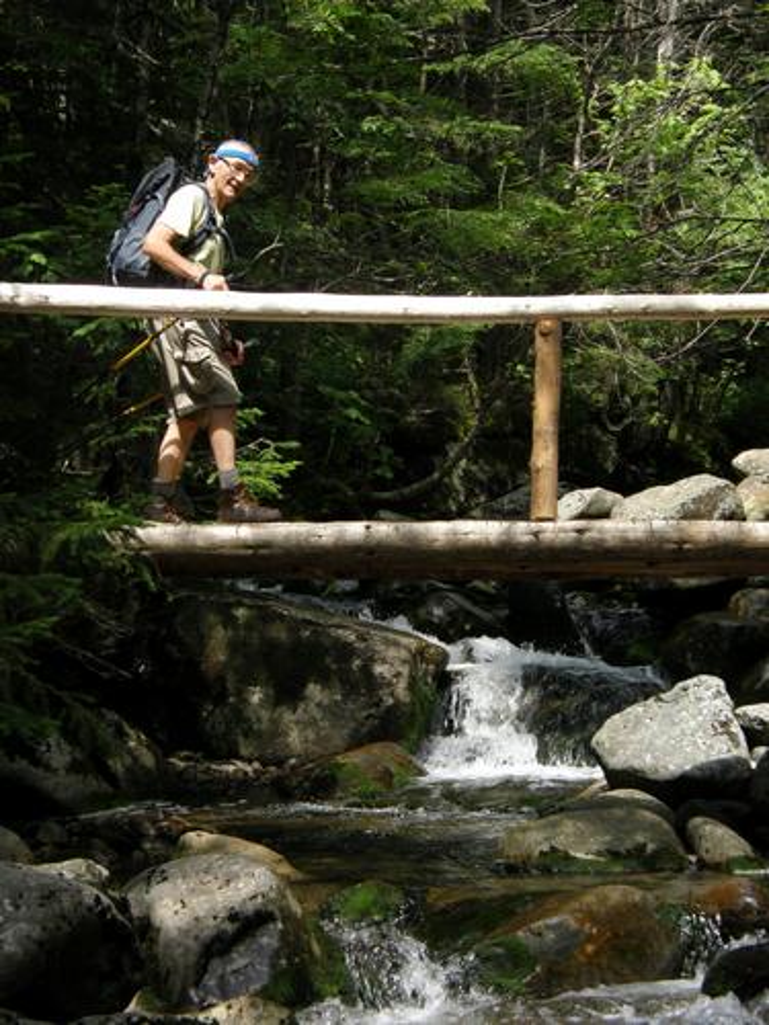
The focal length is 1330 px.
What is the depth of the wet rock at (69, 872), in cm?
645.3
